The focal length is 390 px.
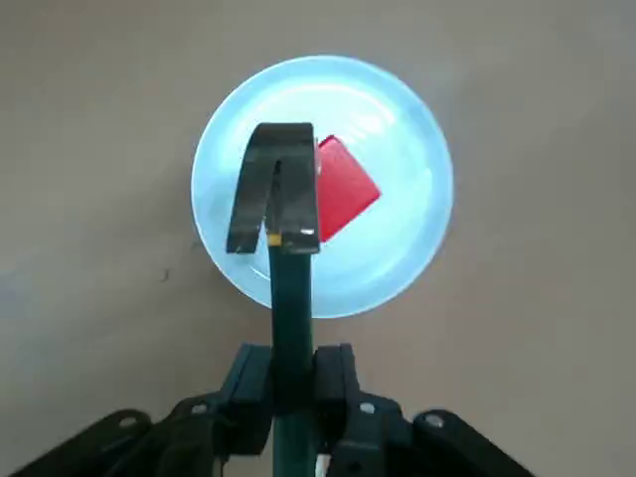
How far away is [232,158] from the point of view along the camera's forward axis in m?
0.275

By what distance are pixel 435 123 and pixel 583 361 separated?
0.816ft

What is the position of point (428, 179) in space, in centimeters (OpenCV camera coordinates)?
(8.0, -4.7, 28.7)

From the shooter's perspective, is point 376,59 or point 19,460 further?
point 19,460

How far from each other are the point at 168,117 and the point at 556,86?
0.953 feet

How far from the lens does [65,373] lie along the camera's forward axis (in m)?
0.303

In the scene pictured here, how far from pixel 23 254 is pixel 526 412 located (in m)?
0.434

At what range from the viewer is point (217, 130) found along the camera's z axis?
26.1 cm

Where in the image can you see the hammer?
[290, 298]

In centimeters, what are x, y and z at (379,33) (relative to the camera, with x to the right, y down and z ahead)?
(4.2, -15.0, 27.4)

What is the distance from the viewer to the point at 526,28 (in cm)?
28.0

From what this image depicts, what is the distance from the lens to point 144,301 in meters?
0.298

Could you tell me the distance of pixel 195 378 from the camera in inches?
12.27

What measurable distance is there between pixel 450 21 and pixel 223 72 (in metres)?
0.168

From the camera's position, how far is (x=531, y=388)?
33.6 cm

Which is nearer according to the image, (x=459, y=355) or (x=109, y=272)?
(x=109, y=272)

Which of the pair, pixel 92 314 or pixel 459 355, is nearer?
pixel 92 314

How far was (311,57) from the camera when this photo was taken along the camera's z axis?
257 millimetres
